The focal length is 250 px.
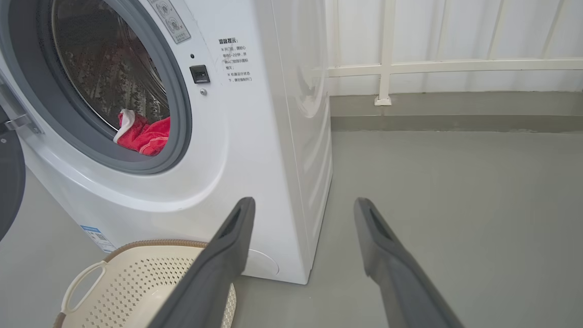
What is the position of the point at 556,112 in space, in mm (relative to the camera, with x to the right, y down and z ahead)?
(897, -174, 787)

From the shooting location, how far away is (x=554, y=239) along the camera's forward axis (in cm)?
50.9

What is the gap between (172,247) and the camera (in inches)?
20.55

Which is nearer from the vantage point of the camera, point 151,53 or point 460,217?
point 151,53

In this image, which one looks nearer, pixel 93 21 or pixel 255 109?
pixel 255 109

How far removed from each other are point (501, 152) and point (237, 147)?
33.98 inches

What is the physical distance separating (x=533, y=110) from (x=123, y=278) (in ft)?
4.285

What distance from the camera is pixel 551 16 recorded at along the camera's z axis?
740mm

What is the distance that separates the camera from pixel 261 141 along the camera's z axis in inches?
12.54

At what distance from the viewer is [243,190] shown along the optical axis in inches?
14.95

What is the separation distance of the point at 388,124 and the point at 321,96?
49.3 cm

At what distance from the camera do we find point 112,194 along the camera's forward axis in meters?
0.499

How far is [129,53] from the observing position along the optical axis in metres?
0.616

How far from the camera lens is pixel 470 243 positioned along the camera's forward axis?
539 millimetres

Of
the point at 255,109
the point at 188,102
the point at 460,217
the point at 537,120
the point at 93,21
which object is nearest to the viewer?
the point at 255,109

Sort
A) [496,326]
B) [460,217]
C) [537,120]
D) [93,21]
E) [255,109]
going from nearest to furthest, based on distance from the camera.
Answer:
[255,109] < [496,326] < [93,21] < [460,217] < [537,120]

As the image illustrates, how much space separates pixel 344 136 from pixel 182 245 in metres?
0.689

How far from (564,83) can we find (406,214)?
0.860 m

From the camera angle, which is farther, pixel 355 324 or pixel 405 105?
pixel 405 105

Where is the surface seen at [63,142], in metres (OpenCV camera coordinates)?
(-0.426, -0.040, 0.456)

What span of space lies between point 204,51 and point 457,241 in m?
0.623

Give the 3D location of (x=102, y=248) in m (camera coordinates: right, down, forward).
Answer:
(-0.498, 0.222, 0.646)

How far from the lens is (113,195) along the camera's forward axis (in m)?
0.499
